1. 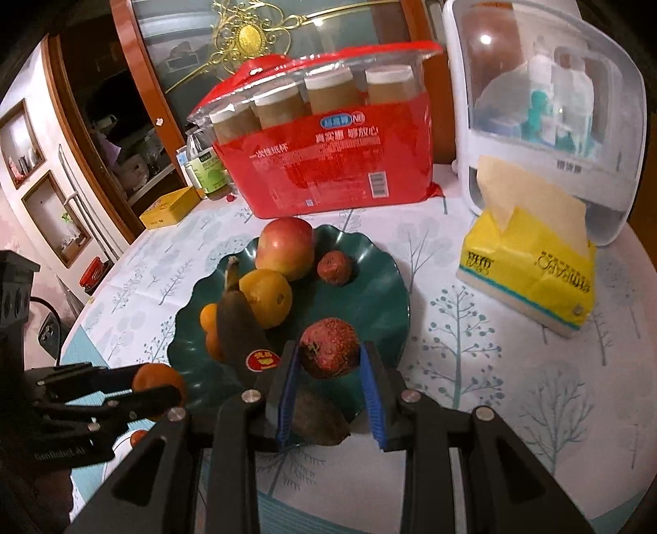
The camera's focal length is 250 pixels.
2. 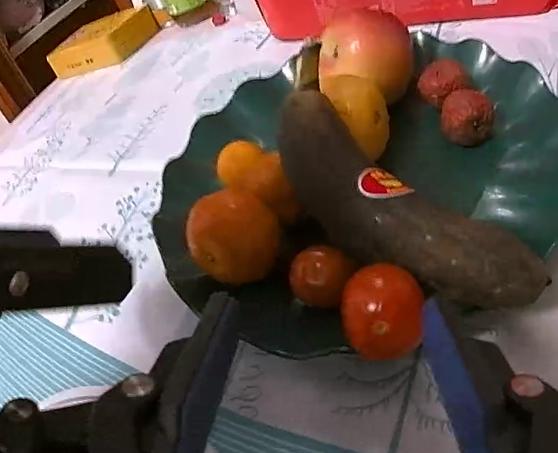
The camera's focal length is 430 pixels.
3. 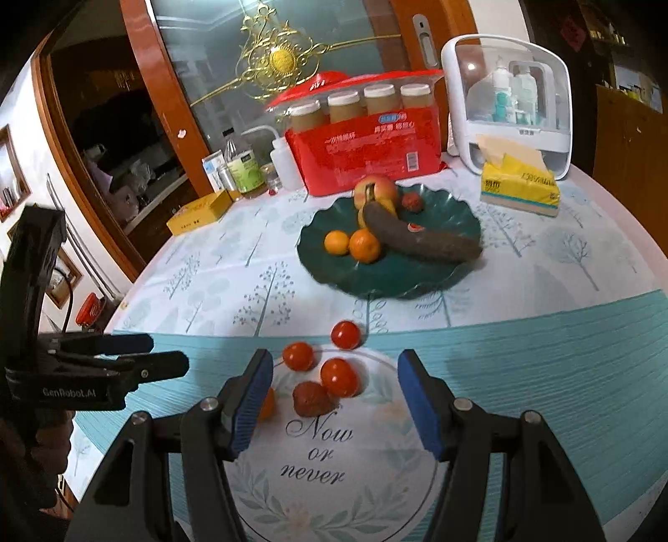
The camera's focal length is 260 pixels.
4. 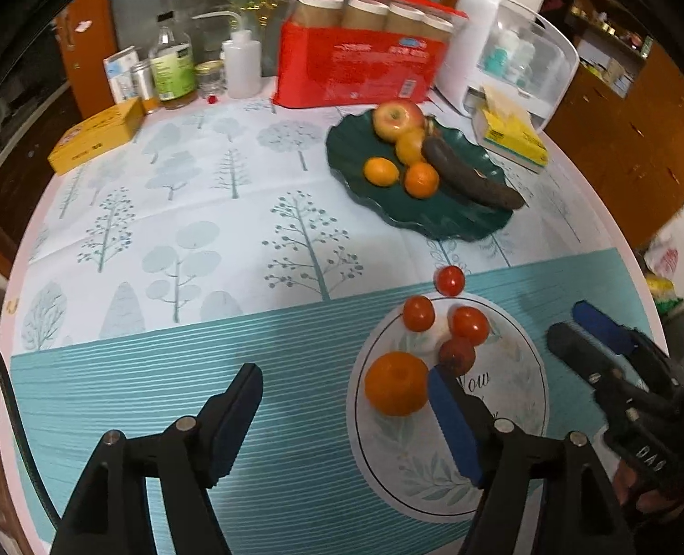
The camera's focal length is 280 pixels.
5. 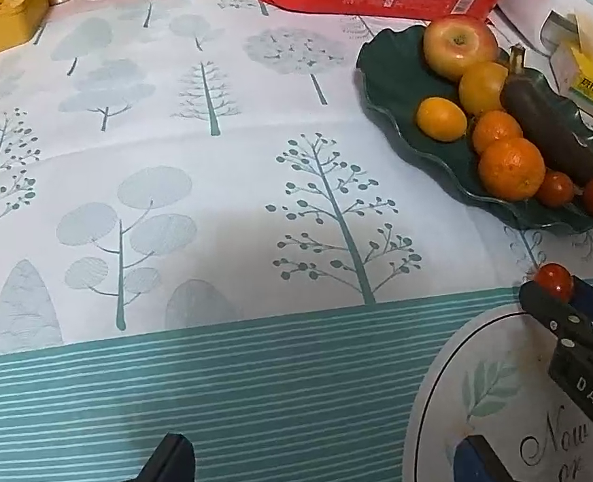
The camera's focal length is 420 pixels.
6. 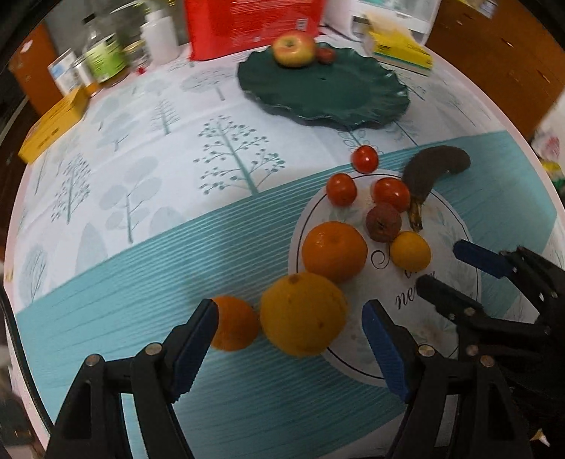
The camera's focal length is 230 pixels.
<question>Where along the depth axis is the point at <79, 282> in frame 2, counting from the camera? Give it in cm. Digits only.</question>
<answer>11.0</answer>
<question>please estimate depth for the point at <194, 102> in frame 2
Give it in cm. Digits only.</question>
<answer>37.9</answer>
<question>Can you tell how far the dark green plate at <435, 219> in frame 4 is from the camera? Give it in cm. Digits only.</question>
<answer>27.8</answer>
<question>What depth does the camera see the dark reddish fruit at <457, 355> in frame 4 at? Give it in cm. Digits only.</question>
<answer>19.1</answer>
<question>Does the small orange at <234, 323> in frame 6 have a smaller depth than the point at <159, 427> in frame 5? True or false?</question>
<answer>true</answer>
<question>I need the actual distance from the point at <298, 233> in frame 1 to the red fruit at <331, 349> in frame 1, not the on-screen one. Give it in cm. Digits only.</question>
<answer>14.4</answer>
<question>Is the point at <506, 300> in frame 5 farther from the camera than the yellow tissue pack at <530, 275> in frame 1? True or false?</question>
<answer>true</answer>
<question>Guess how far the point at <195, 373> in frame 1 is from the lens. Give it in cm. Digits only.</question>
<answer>20.8</answer>
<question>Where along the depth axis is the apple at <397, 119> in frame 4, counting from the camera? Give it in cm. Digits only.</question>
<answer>30.6</answer>
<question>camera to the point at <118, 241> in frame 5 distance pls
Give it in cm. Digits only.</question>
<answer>21.7</answer>
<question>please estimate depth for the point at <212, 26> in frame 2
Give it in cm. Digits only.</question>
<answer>50.8</answer>
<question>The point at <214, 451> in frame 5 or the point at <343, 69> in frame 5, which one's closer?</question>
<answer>point at <214, 451> in frame 5</answer>
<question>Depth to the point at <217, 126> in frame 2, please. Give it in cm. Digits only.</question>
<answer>29.4</answer>
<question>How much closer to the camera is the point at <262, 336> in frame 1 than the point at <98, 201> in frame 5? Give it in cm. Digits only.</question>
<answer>5.2</answer>
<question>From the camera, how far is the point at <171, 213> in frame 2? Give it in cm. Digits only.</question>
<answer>24.6</answer>
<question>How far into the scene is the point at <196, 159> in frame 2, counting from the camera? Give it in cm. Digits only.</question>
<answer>27.7</answer>
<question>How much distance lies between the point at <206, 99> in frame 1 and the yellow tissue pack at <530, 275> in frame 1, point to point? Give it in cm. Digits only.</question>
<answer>41.8</answer>
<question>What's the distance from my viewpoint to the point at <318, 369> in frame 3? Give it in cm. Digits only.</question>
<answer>23.2</answer>
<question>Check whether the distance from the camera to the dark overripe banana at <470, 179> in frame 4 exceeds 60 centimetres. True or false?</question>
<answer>false</answer>
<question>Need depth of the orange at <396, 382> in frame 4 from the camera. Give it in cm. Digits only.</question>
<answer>16.7</answer>
